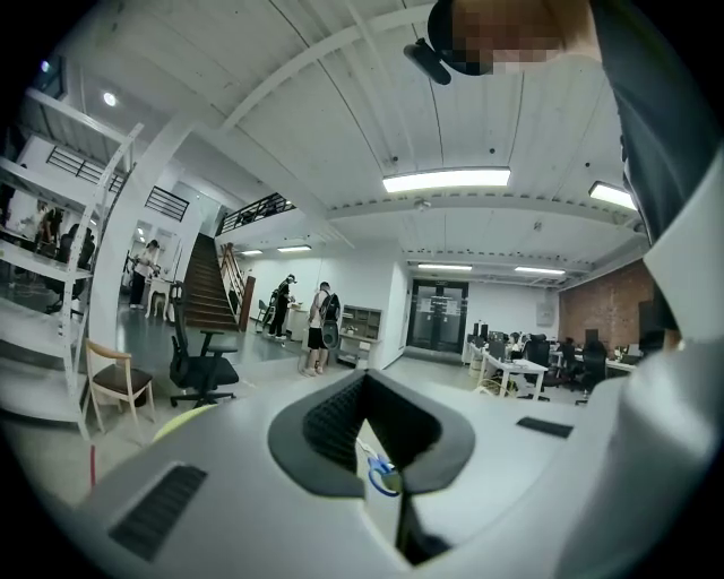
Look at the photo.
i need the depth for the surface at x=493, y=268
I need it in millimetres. 3702 millimetres or so.
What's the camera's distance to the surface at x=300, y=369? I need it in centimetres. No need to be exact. About 255 centimetres from the camera.
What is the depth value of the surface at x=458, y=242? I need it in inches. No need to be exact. Somewhere near 120 inches.
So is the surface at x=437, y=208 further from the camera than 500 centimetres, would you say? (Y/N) N
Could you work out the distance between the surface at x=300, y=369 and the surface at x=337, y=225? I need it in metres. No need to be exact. Somewhere around 2.57 metres.
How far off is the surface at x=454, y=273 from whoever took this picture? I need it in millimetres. The depth is 4639 millimetres.
